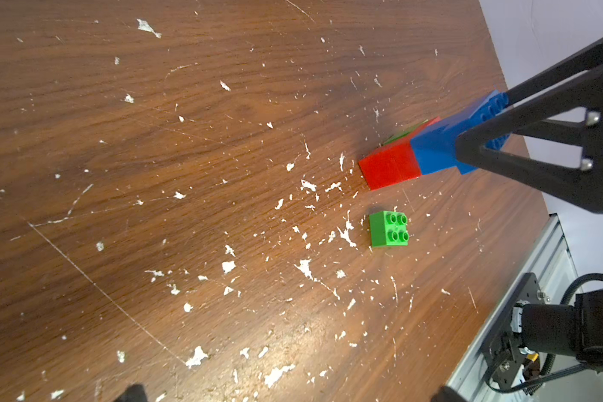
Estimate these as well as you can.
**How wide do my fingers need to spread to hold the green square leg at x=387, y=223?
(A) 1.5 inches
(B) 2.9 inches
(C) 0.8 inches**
(A) 1.5 inches

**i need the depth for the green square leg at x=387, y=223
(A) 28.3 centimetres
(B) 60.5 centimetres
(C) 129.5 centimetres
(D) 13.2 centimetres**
(A) 28.3 centimetres

